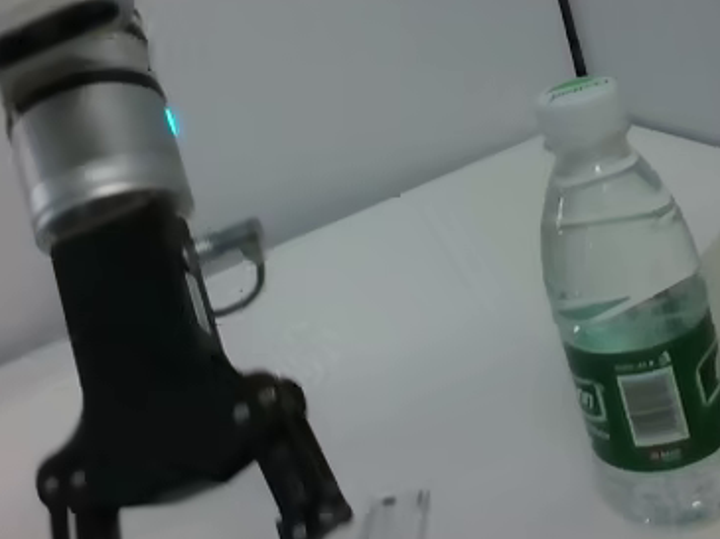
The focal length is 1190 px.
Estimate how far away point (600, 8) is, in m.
0.94
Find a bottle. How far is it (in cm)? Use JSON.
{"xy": [626, 289], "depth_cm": 44.5}
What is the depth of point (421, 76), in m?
0.96
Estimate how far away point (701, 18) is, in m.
0.82
